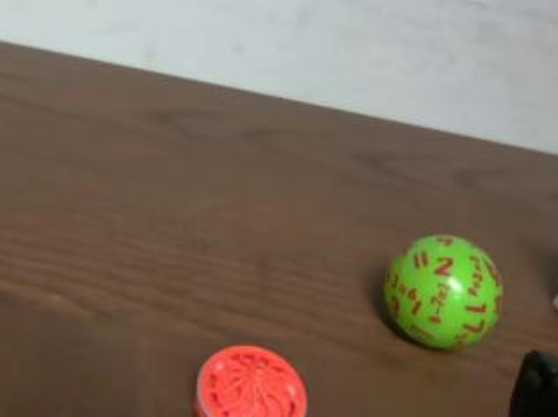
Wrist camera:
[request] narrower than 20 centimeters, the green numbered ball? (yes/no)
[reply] yes
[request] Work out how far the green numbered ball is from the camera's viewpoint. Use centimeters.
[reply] 31.6 centimeters
